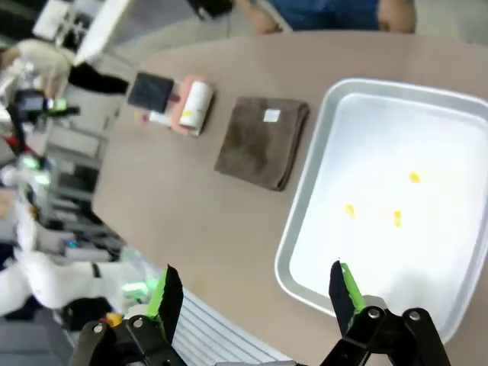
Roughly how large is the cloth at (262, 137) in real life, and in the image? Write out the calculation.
Physical size: about 16.7 cm
Edges: (248, 182), (276, 98)
Apparent size = sqrt((276 - 248)^2 + (182 - 98)^2) = 89 px
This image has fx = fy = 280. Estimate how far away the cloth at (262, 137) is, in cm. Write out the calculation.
Depth = focal length * physical size / apparent size = 280 * 16.7 / 89 = 52.5 cm
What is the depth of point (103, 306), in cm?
191.2
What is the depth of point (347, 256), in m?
0.388
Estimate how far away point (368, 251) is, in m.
0.371
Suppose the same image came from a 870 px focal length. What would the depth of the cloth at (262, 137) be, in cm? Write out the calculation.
Depth = focal length * physical size / apparent size = 870 * 16.7 / 89 = 163.2 cm
